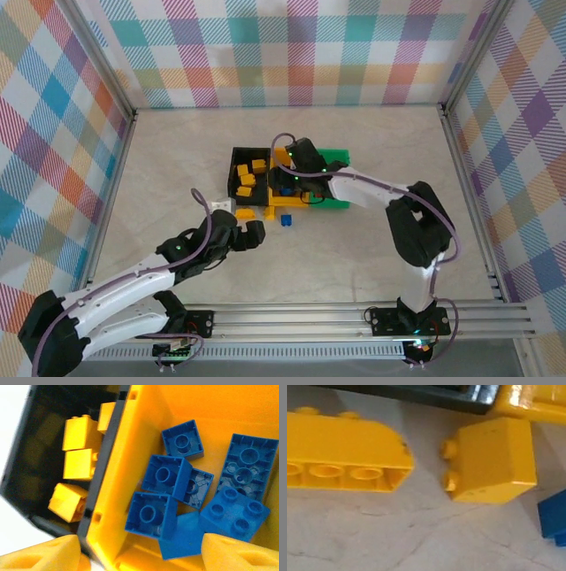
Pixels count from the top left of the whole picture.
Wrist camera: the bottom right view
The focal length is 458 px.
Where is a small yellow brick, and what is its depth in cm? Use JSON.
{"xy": [491, 459], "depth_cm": 20.2}
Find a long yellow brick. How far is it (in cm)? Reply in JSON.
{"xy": [326, 456], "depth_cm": 16.6}
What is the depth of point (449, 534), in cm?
21.4
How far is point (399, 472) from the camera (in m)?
0.187
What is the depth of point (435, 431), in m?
0.225
